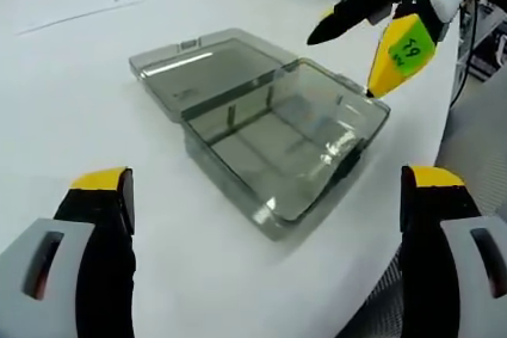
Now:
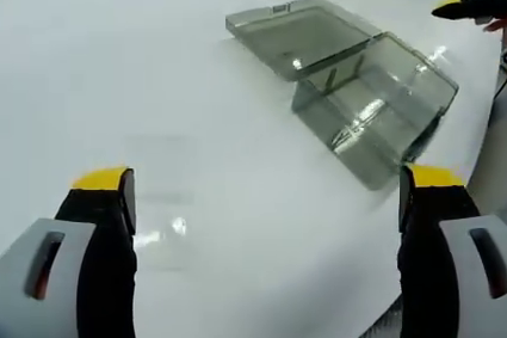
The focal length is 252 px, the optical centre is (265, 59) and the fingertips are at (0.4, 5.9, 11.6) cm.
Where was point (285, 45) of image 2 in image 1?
[188, 83]
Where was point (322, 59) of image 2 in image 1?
[215, 96]
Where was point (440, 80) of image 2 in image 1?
[368, 104]
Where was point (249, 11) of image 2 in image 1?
[154, 50]
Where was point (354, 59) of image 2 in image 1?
[262, 91]
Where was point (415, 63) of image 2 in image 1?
[338, 89]
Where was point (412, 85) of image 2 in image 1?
[334, 113]
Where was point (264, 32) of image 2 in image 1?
[168, 71]
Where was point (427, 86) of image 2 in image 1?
[353, 112]
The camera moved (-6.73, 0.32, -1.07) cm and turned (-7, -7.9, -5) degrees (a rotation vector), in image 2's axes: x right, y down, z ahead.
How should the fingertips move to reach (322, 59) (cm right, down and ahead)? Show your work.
Match in image 1: (215, 96)
Lens distortion: small
Without the rotation = (215, 96) rotated by (7, 7.9, 5) degrees = (249, 62)
Parallax in x = 249 − 322 = -73 px
Pixels from centre = 249 − 265 = -16 px
Depth = (focal length × move right − pixels from centre × move ahead) ÷ parallax = (252 × (-6.73) − (-16) × (-1.07)) ÷ (-73) = (-1695.96 − 17.12) ÷ (-73) = -1713.08 ÷ (-73) = 23.5 cm
Right of the camera ≈ 5.5 cm
Down from the camera ≈ 0.0 cm
From the fingertips = (right, down, depth) − fingertips = (5.5, 0.0, 23.5) − (0.4, 5.9, 11.6) = (5.1, -5.9, 11.9) cm
Between the fingers? no
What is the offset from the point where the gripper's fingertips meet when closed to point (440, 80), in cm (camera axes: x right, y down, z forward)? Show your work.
Match in image 1: (368, 104)
Lens distortion: too large to triangulate
Estimated depth ≈ 23.7 cm
Right of the camera ≈ 20.0 cm
Down from the camera ≈ 2.4 cm
From the fingertips = (right, down, depth) − fingertips = (20.0, 2.4, 23.7) − (0.4, 5.9, 11.6) = (19.6, -3.5, 12.1) cm
Between the fingers? no
